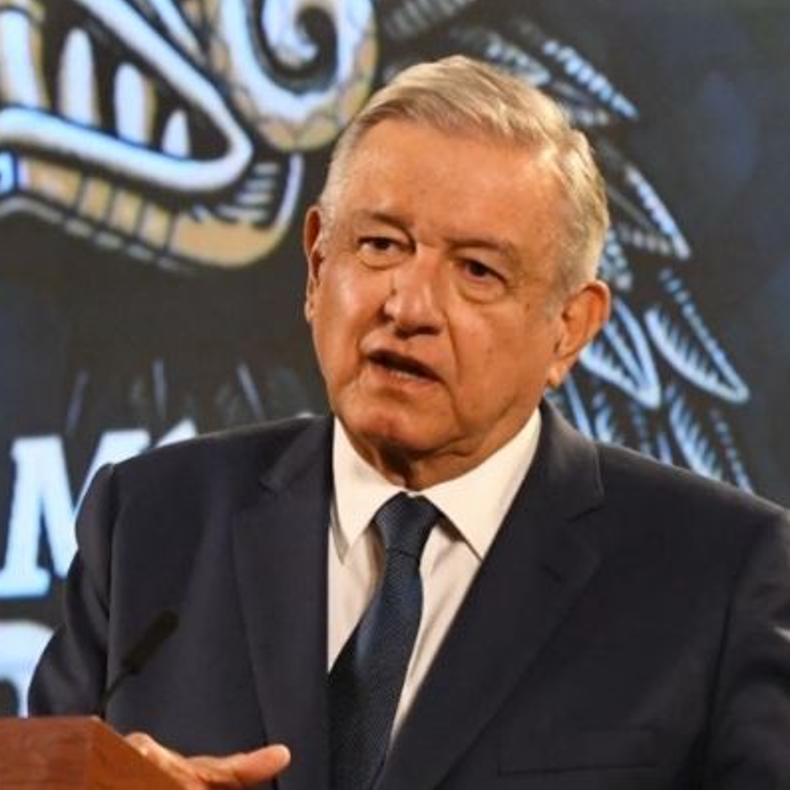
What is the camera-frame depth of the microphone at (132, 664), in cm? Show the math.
Opposite edges: (175, 611), (95, 712)
True span parallel to the image plane ≈ 10.6 cm
Span in pixels = √((175 − 95)² + (712 − 611)²) = 129 px
Focal length ≈ 5990 px
Distance from the camera = focal length × true span / span in pixels = 5990 × 10.6 / 129 = 492.2 cm
